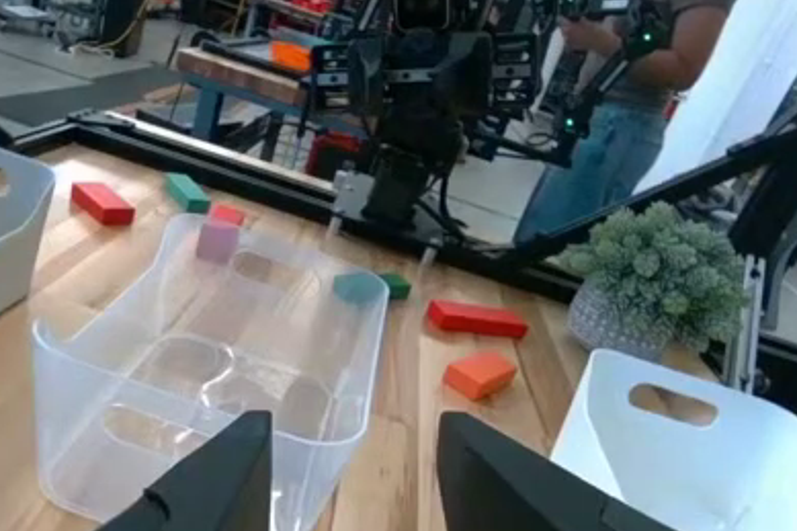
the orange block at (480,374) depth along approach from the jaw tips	35cm
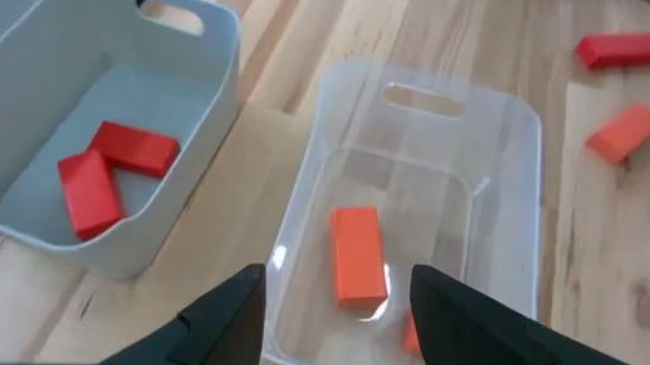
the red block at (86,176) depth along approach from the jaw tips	17cm
